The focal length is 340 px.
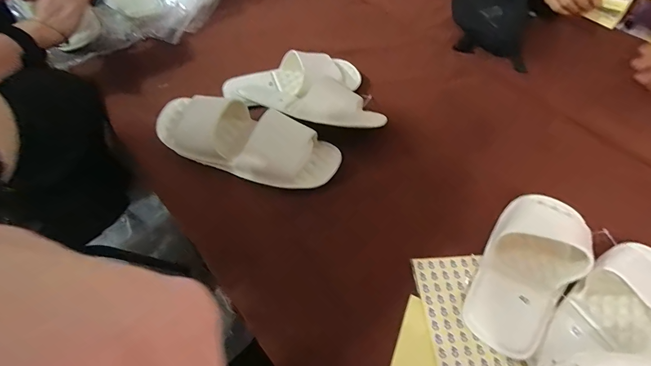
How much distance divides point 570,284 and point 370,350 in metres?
0.25

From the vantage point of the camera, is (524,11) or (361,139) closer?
(361,139)

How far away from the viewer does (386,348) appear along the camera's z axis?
0.37 m

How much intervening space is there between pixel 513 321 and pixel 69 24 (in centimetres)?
77.5

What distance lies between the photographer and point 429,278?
1.350ft

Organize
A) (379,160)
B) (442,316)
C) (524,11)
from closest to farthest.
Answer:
(442,316) → (379,160) → (524,11)

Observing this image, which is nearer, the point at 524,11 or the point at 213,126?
the point at 213,126

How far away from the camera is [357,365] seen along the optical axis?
368 mm

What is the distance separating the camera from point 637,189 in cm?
52.4

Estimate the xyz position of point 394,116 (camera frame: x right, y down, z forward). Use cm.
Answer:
(11.8, -11.3, 58.9)

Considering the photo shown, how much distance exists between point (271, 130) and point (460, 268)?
29.8 cm

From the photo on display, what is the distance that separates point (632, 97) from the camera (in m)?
0.67

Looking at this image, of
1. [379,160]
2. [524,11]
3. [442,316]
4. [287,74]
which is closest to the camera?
[442,316]

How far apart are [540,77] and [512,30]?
10.8 cm

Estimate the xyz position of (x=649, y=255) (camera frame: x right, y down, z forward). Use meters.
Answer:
(0.401, 0.090, 0.426)

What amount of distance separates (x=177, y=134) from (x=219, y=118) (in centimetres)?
7.1

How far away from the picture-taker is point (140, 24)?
0.67 metres

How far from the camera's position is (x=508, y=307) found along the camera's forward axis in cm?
38.4

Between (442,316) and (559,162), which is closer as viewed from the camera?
(442,316)

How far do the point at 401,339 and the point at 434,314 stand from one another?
0.05 m

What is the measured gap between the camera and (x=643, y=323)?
0.38 m

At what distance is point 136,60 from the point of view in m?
0.67

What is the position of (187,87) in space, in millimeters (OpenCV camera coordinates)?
(-252, -176, 629)
